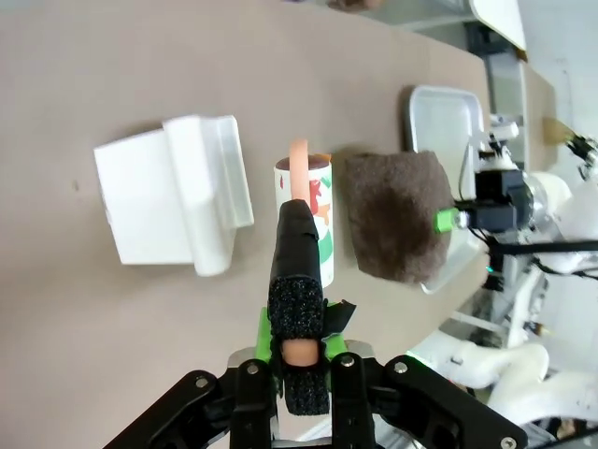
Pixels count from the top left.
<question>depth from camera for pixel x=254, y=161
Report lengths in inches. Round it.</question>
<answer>Its depth is about 13 in.</answer>
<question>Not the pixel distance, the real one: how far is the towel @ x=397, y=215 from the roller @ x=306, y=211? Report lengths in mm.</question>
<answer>I get 227 mm.</answer>
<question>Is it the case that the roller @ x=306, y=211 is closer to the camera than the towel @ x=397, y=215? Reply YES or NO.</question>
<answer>YES</answer>
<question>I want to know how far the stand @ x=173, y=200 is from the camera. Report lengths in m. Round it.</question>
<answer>Roughly 0.23 m from the viewpoint.</answer>
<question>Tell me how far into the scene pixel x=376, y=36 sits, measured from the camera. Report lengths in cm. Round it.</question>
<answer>43 cm, roughly.</answer>
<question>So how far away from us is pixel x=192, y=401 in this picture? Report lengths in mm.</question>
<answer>Estimated at 92 mm.</answer>
